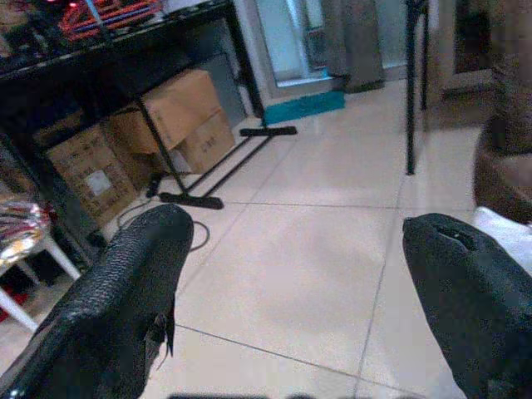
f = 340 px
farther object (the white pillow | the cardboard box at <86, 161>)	the cardboard box
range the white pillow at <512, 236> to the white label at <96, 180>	1.42 metres
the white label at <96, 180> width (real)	0.08 metres
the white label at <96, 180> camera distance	1.40 metres
